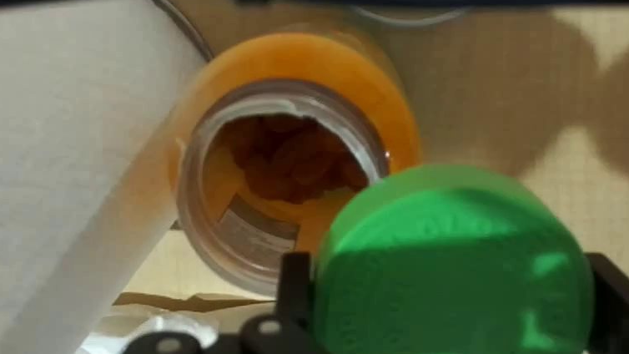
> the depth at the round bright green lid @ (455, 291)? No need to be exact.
about 14 cm
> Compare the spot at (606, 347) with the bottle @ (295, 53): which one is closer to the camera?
the spot at (606, 347)
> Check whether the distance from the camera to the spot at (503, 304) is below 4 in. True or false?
false
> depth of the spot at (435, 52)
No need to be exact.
about 34 cm
